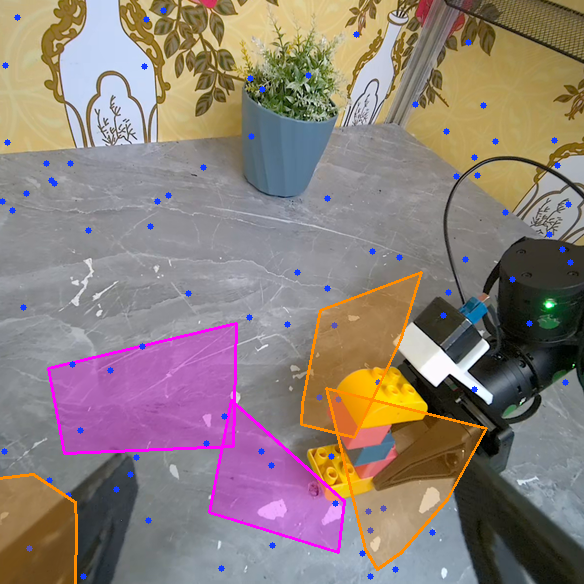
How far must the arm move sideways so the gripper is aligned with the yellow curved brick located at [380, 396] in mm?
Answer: 58 to the right
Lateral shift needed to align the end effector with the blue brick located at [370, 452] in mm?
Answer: 57 to the right
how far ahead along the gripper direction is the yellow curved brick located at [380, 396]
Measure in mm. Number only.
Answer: 95
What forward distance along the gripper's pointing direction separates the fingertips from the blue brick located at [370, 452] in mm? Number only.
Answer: 97
